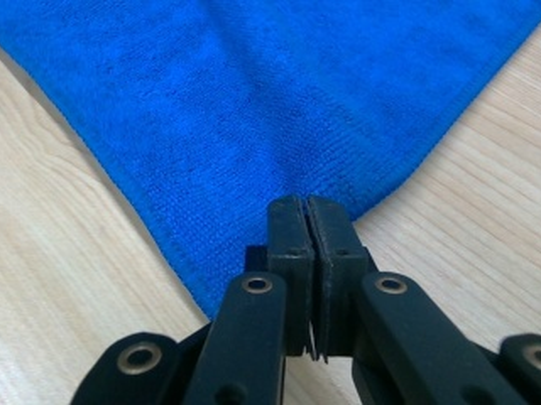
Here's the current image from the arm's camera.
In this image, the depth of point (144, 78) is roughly 16 cm.
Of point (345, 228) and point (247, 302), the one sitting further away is point (345, 228).
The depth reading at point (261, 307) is 6 cm.
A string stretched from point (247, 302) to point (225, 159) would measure 8 cm.
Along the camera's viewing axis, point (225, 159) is 13 cm out.
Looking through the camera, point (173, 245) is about 12 cm away.
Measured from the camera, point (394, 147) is 13 cm away.
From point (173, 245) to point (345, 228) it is 6 cm.
